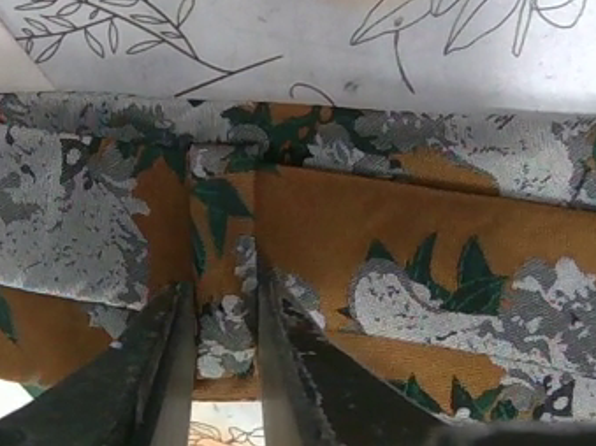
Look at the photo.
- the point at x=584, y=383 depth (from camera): 0.158 m
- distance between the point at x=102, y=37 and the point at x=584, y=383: 0.118 m
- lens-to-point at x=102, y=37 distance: 0.148 m
